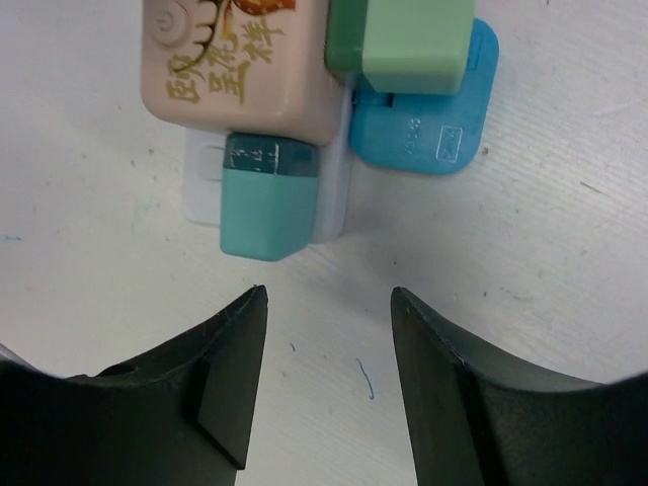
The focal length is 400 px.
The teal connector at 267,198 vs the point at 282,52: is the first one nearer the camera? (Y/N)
N
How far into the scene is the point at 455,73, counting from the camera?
12.5 cm
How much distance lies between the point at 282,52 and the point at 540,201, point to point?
13.3 cm
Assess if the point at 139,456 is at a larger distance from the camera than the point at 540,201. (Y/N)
N
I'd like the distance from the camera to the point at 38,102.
25.1 cm
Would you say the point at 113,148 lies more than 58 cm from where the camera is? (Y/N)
N
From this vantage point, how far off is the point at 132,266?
25.0 cm
